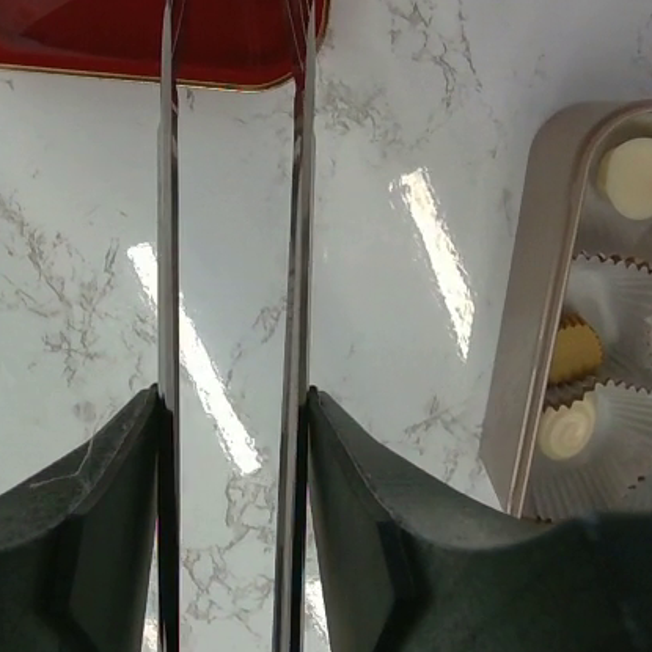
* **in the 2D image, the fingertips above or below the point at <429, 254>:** Below.
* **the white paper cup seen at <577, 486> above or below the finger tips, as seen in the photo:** Below.
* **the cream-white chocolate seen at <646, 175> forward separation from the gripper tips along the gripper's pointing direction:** 11.4 cm.
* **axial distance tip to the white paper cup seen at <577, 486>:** 4.7 cm.
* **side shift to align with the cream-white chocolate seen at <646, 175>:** 16.1 cm to the right.
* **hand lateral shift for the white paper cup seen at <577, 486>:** 16.4 cm to the right.
